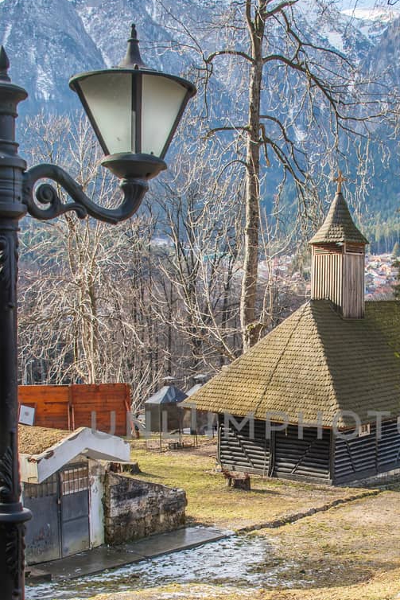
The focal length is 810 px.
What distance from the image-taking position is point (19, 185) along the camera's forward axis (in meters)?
3.12

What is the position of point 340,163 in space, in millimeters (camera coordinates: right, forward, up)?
(4045, 23559, 3843)

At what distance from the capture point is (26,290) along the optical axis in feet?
118

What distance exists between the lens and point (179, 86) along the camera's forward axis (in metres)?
3.53

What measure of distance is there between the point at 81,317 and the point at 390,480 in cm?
1617

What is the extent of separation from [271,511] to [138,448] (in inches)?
456

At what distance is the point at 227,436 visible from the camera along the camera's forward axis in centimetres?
2259

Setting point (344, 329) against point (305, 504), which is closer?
point (305, 504)

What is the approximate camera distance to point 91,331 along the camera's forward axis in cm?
3283

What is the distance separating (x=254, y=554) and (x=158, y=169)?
37.2 ft

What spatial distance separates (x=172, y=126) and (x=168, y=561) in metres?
11.2

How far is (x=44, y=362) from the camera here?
56.8 metres

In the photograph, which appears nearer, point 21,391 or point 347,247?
point 347,247

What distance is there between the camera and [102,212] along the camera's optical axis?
345 centimetres

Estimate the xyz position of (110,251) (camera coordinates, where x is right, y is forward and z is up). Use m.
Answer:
(-3.66, 34.63, 1.91)

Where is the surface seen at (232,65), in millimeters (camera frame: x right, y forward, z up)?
(1015, 24940, 6772)

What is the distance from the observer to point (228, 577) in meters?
12.2

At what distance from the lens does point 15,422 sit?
2990mm

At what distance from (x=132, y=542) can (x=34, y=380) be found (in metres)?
45.5

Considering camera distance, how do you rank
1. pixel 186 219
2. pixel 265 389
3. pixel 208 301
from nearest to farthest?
pixel 265 389
pixel 208 301
pixel 186 219

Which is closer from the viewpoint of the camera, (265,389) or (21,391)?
(265,389)

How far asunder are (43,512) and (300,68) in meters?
15.3

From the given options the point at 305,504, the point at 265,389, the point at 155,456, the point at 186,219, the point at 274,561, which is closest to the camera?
the point at 274,561
